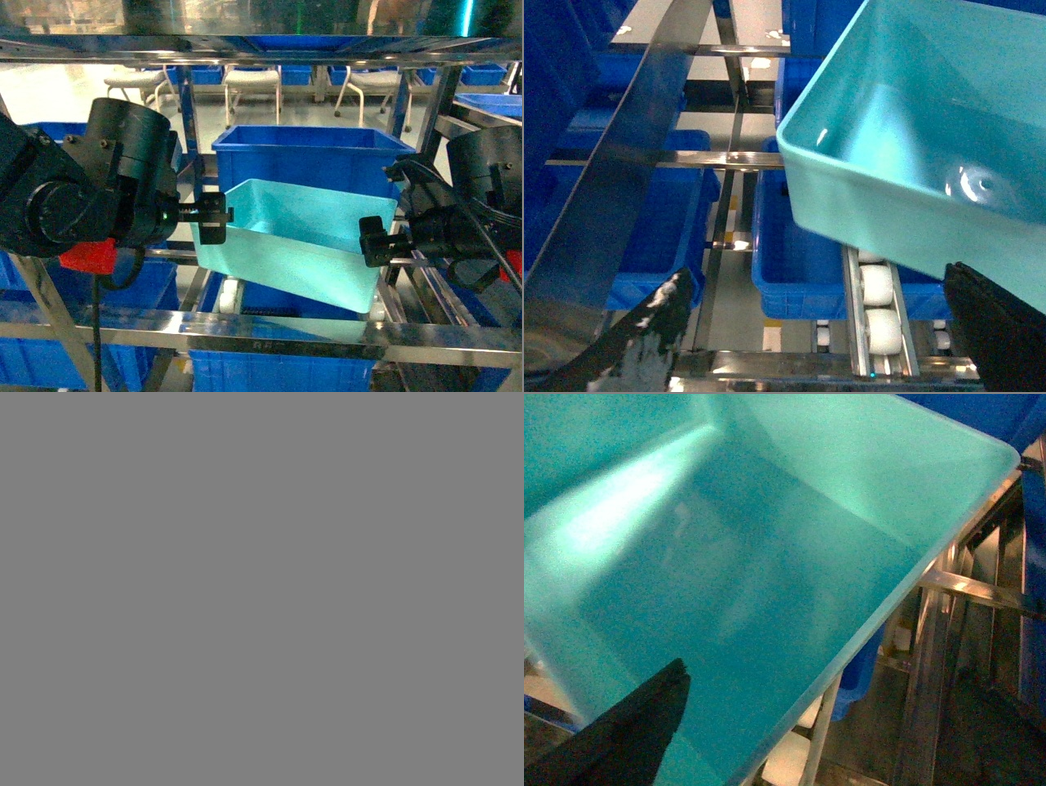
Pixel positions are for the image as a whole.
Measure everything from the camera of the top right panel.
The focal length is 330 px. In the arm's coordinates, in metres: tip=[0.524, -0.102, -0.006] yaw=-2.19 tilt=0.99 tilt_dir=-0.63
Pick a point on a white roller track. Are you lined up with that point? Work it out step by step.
White roller track: at (875, 294)
Where the gripper would land if it went straight down: (804, 330)
Error right in the picture ≈ 0.054 m
Error up in the picture ≈ 0.024 m
Picture right, in the arm's axes = (cos(yaw), sin(yaw)) = (cos(-2.19), sin(-2.19)) = (-0.580, -0.814)
Picture up, in the arm's axes = (-sin(yaw), cos(yaw)) = (0.814, -0.580)
Move = error right × picture right + error up × picture up = 0.054 × (-0.580, -0.814) + 0.024 × (0.814, -0.580) = (-0.012, -0.058) m
New position = tip + move = (0.524, -0.102) + (-0.012, -0.058) = (0.512, -0.160) m
Distance to move = √((-0.012)² + (-0.058)²) = 0.059 m
Lined up (within 0.02 m)? 0.059 ≥ 0.02, so no
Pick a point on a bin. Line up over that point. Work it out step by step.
Bin: at (916, 163)
Where the gripper would land if it went straight down: (804, 330)
Error right in the picture ≈ 0.127 m
Error up in the picture ≈ 0.168 m
Picture right, in the arm's axes = (cos(yaw), sin(yaw)) = (cos(-2.19), sin(-2.19)) = (-0.580, -0.814)
Picture up, in the arm's axes = (-sin(yaw), cos(yaw)) = (0.814, -0.580)
Move = error right × picture right + error up × picture up = 0.127 × (-0.580, -0.814) + 0.168 × (0.814, -0.580) = (0.063, -0.201) m
New position = tip + move = (0.524, -0.102) + (0.063, -0.201) = (0.587, -0.303) m
Distance to move = √(0.063² + (-0.201)²) = 0.211 m
Lined up before moving (within 0.02 m)? 0.211 ≥ 0.02, so no
